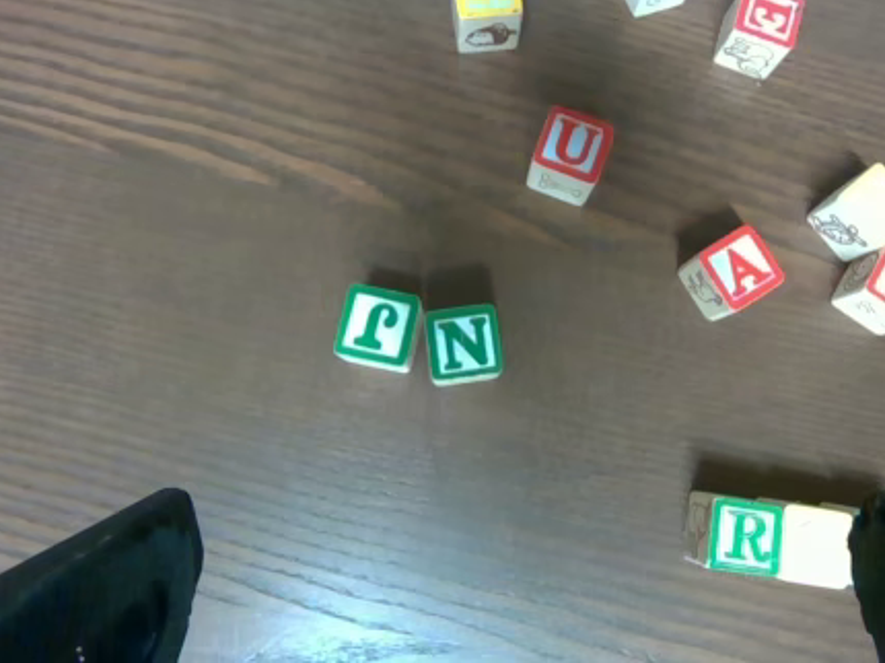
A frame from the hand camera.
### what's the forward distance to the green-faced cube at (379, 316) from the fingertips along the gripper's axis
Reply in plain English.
Estimated 170 mm.

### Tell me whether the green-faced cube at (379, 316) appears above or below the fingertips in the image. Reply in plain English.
In the image, the green-faced cube at (379, 316) is above the fingertips.

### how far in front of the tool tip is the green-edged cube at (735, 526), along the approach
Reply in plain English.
Roughly 130 mm.

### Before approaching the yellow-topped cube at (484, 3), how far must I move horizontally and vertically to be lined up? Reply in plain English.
Correction is 15 mm to the left and 57 mm up.

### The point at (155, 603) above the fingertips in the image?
No.

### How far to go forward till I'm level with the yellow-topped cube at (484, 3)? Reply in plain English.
Looks like 262 mm.

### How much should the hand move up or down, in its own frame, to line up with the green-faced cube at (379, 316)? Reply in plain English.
The up/down move of the end effector in its own frame that lines it up with the green-faced cube at (379, 316) is 56 mm down.

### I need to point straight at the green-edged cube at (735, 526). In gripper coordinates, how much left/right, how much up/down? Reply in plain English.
The alignment correction needed for the green-edged cube at (735, 526) in the gripper's own frame is 88 mm to the right and 131 mm down.

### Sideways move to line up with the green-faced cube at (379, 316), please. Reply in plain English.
From here, 56 mm to the left.

